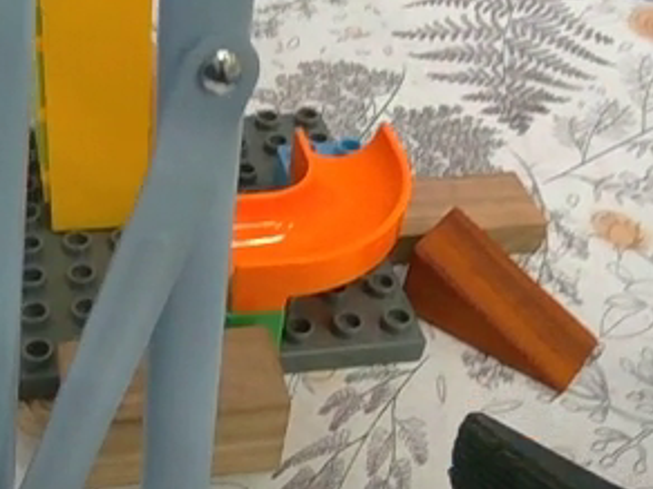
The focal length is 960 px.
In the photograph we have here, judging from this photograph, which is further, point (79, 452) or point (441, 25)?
point (441, 25)

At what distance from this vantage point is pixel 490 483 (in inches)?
5.29

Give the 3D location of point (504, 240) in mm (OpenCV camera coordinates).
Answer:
(60, -1, 349)

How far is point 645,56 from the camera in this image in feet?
1.587

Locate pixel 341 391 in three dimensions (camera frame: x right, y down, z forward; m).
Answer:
(0.004, 0.046, 0.298)

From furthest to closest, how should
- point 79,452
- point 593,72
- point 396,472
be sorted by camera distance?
1. point 593,72
2. point 396,472
3. point 79,452

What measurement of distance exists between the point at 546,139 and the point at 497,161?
2.9 cm

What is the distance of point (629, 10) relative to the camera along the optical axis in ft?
1.697

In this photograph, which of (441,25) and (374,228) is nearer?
(374,228)

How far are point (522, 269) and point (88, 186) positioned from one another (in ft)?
0.477

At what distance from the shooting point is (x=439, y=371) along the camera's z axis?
310mm

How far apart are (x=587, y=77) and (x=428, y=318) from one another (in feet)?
0.625

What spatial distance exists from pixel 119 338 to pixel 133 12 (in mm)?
164

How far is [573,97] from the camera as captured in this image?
0.448m

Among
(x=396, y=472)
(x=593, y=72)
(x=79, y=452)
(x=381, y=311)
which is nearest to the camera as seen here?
(x=79, y=452)

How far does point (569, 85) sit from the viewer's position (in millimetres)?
455

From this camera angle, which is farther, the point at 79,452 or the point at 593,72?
the point at 593,72

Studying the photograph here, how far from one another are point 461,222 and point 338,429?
8.5 cm

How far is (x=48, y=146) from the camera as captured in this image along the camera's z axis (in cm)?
30.0

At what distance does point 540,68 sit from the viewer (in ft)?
1.519

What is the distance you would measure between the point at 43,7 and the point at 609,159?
244 millimetres

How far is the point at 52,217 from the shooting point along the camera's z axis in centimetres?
31.6

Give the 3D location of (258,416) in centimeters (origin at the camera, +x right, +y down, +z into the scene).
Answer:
(-1.9, 4.6, 25.5)
